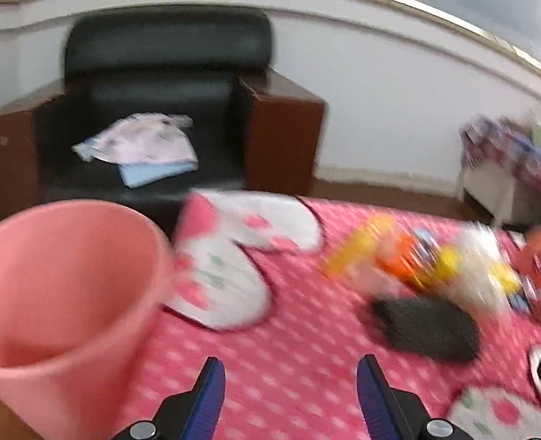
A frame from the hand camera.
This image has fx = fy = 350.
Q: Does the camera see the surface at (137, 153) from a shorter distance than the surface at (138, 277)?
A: No.
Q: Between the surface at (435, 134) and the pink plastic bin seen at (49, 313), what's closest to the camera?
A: The pink plastic bin seen at (49, 313).
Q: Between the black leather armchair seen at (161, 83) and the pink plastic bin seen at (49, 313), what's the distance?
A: Around 99.7 cm.
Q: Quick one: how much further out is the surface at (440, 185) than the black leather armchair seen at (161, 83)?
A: Around 72.8 cm.
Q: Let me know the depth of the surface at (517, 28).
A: Around 132.1 cm.
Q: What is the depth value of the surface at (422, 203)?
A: Around 171.4 cm.
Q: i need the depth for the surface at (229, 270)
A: Around 31.6 cm.
